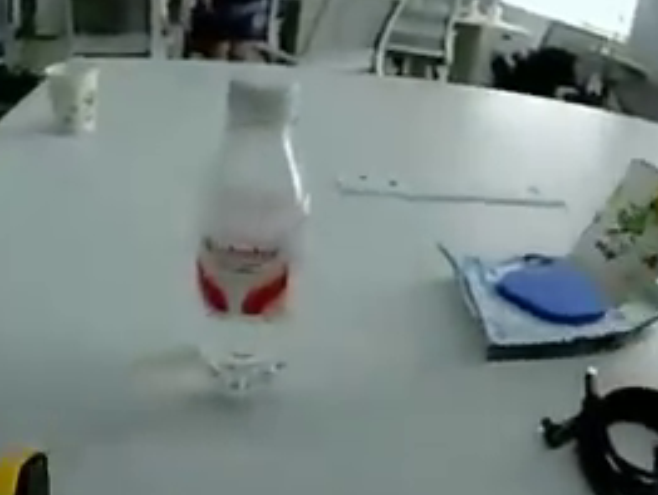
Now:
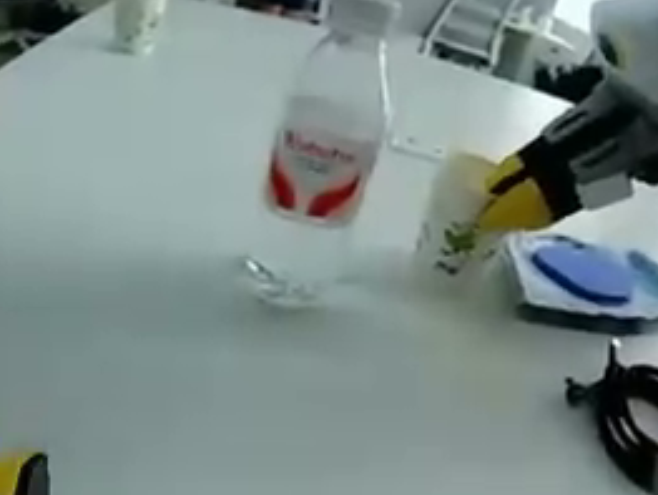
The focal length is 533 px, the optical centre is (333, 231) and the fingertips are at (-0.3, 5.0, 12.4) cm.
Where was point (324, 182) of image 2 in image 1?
[253, 281]
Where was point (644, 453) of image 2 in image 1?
[628, 480]
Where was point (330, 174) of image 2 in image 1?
[256, 273]
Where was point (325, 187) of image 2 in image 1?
[254, 284]
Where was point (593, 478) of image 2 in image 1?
out of view
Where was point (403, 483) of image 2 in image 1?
out of view
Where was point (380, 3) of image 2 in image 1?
[275, 91]
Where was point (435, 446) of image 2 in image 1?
out of view
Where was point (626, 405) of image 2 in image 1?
[606, 434]
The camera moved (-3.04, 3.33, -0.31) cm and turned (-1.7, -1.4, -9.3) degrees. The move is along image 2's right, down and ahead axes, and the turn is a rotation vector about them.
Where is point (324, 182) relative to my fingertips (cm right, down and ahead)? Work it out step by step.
Same point in image 1: (253, 281)
Lens distortion: small
With the camera's turn undone = (253, 281) rotated by (1.7, 1.4, 9.3) degrees = (261, 253)
Disparity in y = 253 - 182 = 71 px
Pixels from centre = 253 - 231 = 22 px
Depth = (focal length * move down - pixels from centre * move ahead) / disparity = (533 * 3.33 - 22 * (-0.31)) / 71 = (1774.89 - (-6.82)) / 71 = 1781.71 / 71 = 25.1 cm
Right of the camera = (x - centre x) * depth / focal length = (324 - 333) * 25.1 / 533 = -0.4 cm
Down from the camera = (y - centre y) * depth / focal length = (182 - 231) * 25.1 / 533 = -2.3 cm
From the fingertips = (right, down, depth) - fingertips = (-0.4, -2.3, 25.1) - (-0.3, 5.0, 12.4) = (-0.1, -7.3, 12.7) cm
If I closed now, would that point be between the fingertips? no
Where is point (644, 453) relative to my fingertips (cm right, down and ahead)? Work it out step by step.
Same point in image 1: (628, 480)
Lens distortion: too large to triangulate
Estimated depth ≈ 25.8 cm
Right of the camera ≈ 18.5 cm
Down from the camera ≈ 13.2 cm
From the fingertips = (right, down, depth) - fingertips = (18.5, 13.2, 25.8) - (-0.3, 5.0, 12.4) = (18.8, 8.2, 13.4) cm
If I closed now, would that point be between the fingertips? no
